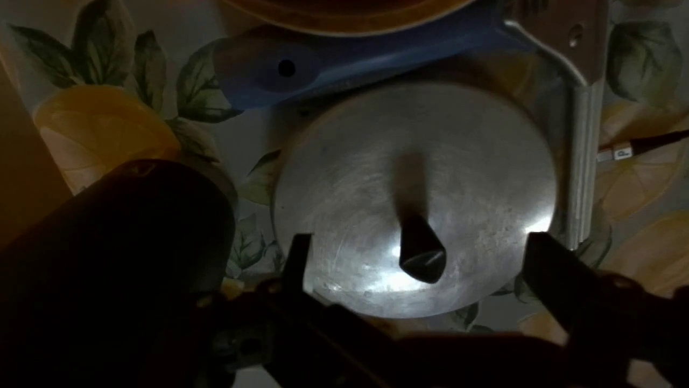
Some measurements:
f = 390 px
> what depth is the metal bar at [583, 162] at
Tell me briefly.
20.6 centimetres or so.
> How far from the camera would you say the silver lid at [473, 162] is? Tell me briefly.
Somewhere near 19.0 centimetres.
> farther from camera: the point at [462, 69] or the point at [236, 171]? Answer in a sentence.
The point at [236, 171] is deeper.
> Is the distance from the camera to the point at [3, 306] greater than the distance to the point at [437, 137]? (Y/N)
N
